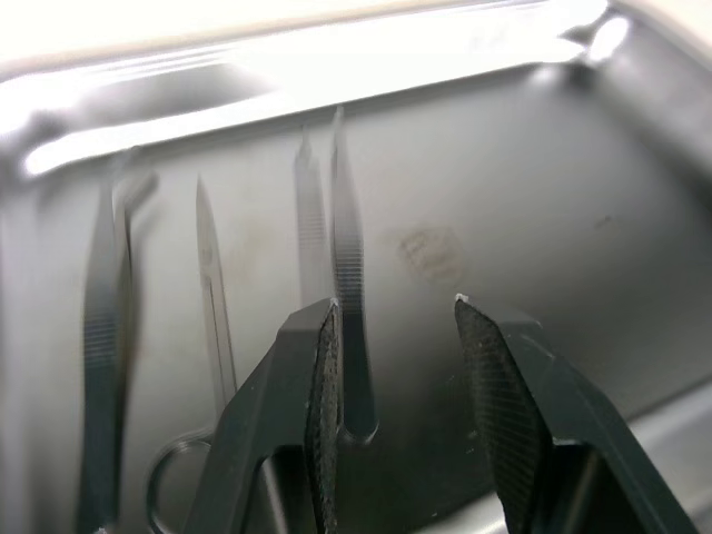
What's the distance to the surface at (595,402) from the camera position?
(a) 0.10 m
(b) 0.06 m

(b) 0.06 m

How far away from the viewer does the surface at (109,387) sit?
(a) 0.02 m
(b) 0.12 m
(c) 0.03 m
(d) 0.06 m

(b) 0.12 m

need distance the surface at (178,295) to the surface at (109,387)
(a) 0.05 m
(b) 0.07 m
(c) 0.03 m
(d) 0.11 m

(c) 0.03 m

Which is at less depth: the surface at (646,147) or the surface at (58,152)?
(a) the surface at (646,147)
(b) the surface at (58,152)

(b) the surface at (58,152)

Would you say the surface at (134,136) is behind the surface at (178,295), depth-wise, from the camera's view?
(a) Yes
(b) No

(a) Yes

